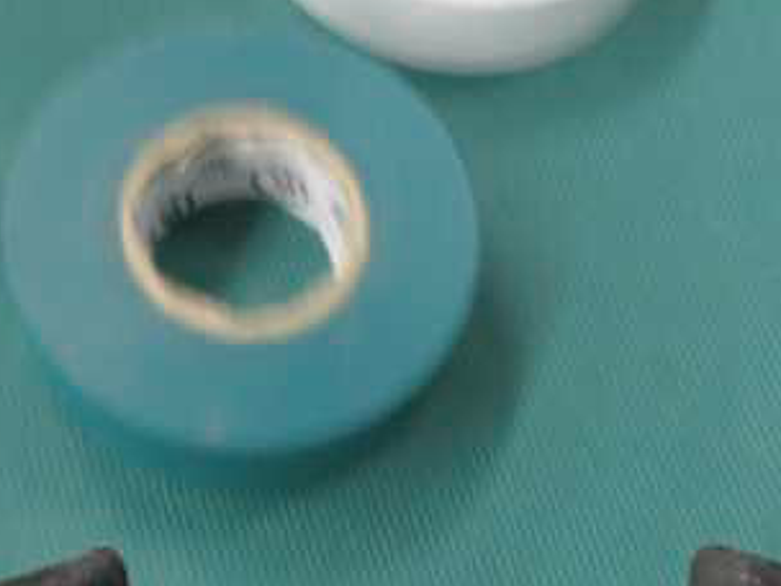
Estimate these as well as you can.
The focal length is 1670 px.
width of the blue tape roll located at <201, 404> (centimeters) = 7.1
